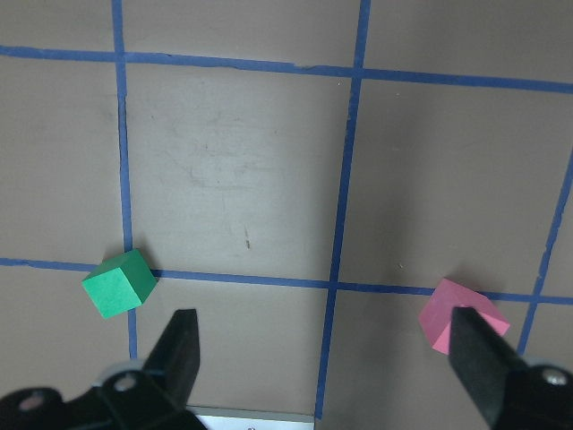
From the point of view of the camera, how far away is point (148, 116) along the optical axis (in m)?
0.438

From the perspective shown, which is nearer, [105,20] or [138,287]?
[105,20]

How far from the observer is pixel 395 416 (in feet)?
1.816

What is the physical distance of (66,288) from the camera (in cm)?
50.2

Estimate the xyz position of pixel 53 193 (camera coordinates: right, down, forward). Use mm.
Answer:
(-268, -23, 466)

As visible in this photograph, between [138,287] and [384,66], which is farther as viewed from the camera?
[138,287]

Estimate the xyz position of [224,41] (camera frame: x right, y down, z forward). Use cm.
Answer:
(-6.9, -17.0, 41.4)

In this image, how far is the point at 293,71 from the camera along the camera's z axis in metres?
0.421

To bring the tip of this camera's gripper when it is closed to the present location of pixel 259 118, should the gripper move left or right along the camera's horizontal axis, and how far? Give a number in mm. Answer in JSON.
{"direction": "left", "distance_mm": 48}

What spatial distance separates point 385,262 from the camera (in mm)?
485

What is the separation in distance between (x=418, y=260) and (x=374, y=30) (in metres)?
0.253

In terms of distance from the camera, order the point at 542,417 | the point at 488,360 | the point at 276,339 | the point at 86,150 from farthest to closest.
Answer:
1. the point at 276,339
2. the point at 86,150
3. the point at 488,360
4. the point at 542,417

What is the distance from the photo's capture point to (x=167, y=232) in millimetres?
478

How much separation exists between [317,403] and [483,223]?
310mm

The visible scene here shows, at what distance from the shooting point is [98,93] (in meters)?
0.431

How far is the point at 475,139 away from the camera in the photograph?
43.9 centimetres

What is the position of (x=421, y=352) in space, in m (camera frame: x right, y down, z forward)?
(0.159, 0.173, 0.522)

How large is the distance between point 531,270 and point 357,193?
0.225 meters

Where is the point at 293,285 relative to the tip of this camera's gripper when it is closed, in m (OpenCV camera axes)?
(-0.012, 0.046, 0.337)

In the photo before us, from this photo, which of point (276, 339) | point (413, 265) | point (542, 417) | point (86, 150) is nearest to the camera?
point (542, 417)

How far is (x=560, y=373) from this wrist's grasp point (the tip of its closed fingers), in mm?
80

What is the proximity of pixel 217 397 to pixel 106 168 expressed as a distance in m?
0.321

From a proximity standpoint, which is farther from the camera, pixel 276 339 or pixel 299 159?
pixel 276 339

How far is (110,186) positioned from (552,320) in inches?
21.31

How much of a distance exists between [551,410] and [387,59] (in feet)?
1.262

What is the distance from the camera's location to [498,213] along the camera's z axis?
46.4 cm

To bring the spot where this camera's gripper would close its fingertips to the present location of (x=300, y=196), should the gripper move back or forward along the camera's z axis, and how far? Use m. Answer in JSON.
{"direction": "forward", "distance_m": 0.303}
